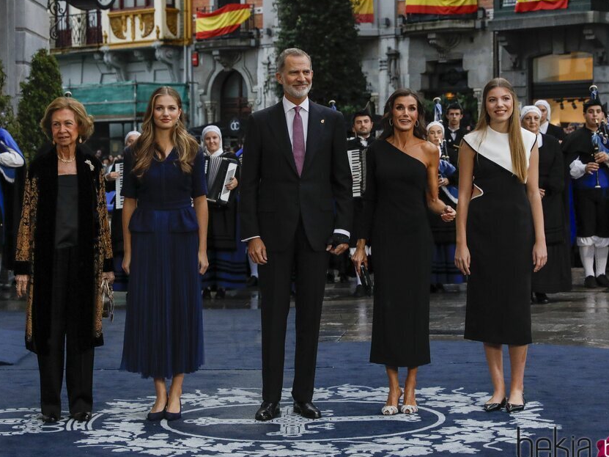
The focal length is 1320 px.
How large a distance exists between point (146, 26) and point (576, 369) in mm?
34826

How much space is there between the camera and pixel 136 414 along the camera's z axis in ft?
25.2

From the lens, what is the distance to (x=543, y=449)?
6.42m

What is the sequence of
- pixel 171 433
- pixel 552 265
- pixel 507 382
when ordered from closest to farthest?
pixel 171 433 → pixel 507 382 → pixel 552 265

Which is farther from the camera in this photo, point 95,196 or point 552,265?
point 552,265

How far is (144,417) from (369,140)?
7720 mm

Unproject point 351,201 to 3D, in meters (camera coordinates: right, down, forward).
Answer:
(0.27, -0.16, 7.63)

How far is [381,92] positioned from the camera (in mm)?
37478

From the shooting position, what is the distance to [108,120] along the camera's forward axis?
4282cm

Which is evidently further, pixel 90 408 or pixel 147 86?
pixel 147 86

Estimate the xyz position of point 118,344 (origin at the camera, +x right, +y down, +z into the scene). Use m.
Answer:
(-1.56, 0.97, 11.02)

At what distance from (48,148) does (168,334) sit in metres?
1.35

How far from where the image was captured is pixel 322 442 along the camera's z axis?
676 cm

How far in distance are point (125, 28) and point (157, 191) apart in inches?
1426

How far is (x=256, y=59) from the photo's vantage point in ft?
133

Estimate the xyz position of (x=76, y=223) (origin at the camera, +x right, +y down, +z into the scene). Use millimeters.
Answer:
(-1345, -30, 7747)

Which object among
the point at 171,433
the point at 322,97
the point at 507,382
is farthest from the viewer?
the point at 322,97

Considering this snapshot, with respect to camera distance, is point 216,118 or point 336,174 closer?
point 336,174

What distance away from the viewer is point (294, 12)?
118 feet

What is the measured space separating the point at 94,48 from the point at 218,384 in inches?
1412

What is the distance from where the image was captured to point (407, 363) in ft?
25.2

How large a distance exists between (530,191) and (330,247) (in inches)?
50.0

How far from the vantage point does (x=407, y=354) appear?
770 centimetres
